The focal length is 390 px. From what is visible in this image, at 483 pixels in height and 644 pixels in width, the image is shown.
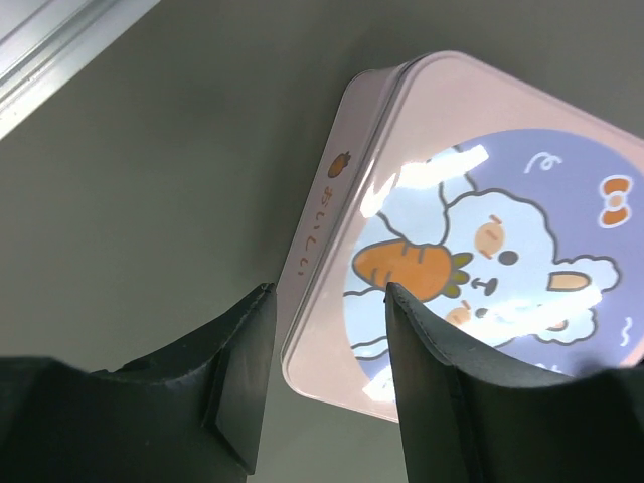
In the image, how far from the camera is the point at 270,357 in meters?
0.136

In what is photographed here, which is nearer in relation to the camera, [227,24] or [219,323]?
[219,323]

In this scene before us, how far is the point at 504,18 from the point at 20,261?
318 mm

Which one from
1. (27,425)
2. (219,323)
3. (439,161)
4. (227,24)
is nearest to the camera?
(27,425)

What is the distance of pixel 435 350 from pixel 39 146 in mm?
198

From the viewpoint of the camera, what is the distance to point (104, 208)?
19.9cm

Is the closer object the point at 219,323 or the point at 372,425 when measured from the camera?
the point at 219,323

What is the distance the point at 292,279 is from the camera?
21.8cm

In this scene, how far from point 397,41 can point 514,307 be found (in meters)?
0.165

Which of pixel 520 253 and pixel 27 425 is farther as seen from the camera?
pixel 520 253

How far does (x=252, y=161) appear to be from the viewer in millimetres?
220

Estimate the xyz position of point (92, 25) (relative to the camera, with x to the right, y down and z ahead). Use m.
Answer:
(-0.109, -0.100, 0.180)

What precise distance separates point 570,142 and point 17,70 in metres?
0.252

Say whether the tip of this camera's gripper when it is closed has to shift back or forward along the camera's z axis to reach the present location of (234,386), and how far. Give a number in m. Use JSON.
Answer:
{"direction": "back", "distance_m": 0.061}

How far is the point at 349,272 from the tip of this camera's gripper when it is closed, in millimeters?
32

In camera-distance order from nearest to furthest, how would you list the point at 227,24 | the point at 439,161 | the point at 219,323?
the point at 219,323 < the point at 439,161 < the point at 227,24

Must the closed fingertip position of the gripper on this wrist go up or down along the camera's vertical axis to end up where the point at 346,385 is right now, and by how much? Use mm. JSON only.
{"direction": "down", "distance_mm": 55}

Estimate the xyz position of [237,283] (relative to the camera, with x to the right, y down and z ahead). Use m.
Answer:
(-0.054, 0.025, 0.239)

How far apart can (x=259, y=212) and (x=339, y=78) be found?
0.296ft

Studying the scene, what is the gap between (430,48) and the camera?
0.242 m

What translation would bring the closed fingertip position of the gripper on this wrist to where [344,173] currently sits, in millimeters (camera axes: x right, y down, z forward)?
(7, -51, 35)

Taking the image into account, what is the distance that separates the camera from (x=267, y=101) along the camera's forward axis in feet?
0.703

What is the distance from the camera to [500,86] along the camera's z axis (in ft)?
0.532

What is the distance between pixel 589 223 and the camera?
189 millimetres

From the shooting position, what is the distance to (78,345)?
0.214 m

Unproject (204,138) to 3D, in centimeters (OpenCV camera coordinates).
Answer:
(-6.5, -5.5, 20.7)

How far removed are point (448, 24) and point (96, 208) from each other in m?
0.230
